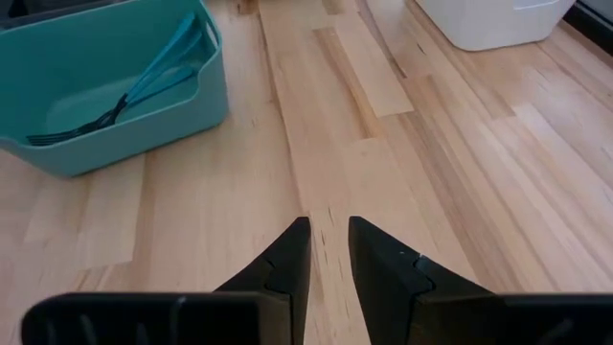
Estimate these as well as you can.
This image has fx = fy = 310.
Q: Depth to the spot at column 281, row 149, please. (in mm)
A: 296 mm.
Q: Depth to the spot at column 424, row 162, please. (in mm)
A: 282 mm.
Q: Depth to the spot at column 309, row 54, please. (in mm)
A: 382 mm.
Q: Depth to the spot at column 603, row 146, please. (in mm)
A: 284 mm.
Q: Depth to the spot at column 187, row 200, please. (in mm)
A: 268 mm.
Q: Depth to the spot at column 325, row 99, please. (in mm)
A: 334 mm.
